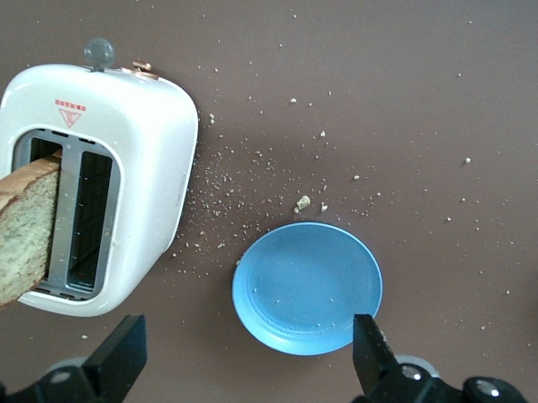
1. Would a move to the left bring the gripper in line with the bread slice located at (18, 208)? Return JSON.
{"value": true}
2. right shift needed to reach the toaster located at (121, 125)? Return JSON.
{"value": false}
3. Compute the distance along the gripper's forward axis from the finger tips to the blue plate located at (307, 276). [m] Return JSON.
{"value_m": 0.306}
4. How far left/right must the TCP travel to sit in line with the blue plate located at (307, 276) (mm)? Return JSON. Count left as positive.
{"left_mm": -57}
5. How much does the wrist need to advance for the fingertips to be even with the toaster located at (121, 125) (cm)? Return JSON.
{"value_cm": 11.6}
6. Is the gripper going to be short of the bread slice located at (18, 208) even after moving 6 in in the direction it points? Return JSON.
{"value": false}
